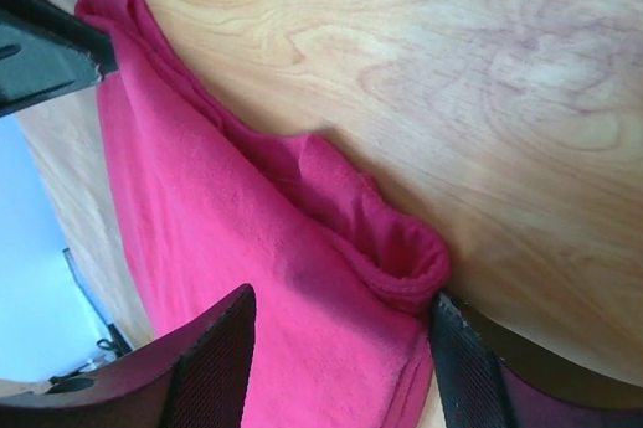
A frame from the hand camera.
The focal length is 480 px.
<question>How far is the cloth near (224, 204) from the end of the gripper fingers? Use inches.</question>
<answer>2.5 inches</answer>
